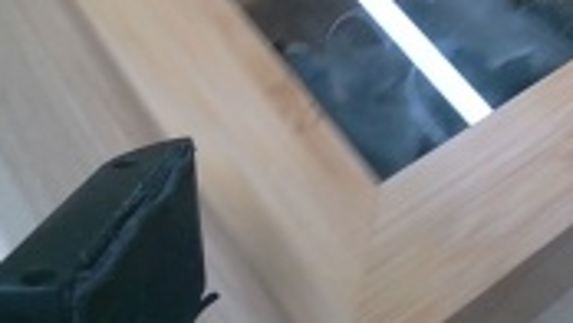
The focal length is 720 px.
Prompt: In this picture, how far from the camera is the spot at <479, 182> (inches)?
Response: That's 4.9 in.

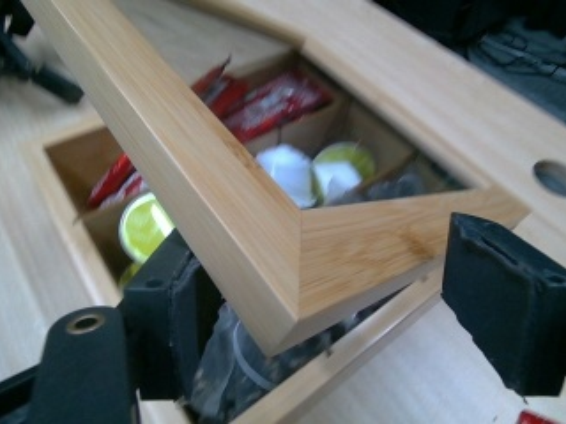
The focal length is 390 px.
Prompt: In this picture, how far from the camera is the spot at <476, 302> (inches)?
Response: That's 3.2 in.

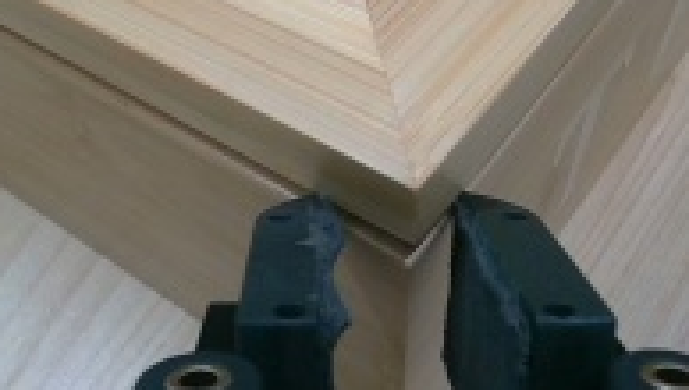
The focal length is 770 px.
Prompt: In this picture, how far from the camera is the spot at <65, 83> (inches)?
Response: That's 4.7 in.

